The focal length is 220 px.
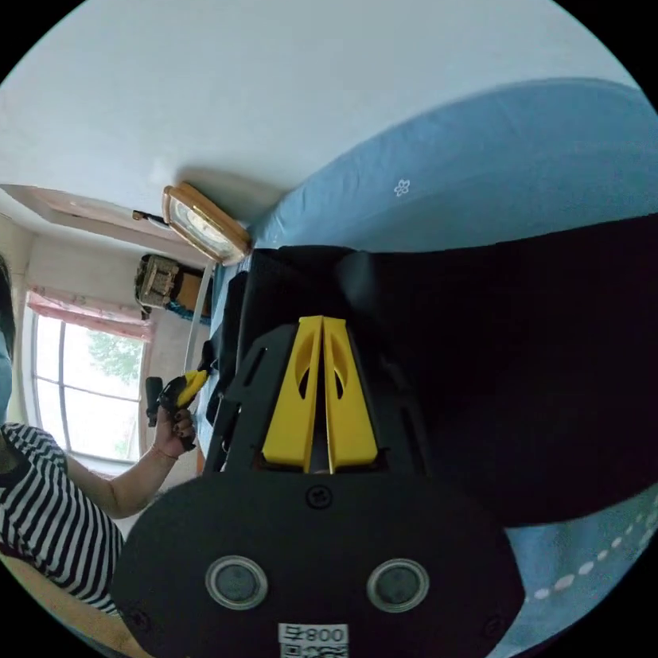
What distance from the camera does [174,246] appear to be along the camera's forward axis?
152.4cm

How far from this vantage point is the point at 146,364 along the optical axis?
216.9 cm

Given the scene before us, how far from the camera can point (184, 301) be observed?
192.0 centimetres

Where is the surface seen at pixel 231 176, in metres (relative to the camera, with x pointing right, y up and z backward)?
(-0.256, 0.403, -0.476)

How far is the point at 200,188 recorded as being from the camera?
0.539 m

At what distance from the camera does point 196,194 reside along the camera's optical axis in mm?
533

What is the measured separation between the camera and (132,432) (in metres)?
2.154

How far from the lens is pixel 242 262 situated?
740 millimetres

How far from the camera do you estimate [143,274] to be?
1.630 meters

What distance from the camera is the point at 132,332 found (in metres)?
2.001

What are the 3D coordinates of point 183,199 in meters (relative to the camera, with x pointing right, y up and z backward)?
(-0.424, 0.379, -0.506)

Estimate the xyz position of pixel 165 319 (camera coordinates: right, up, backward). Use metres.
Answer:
(-1.942, 0.108, -2.247)
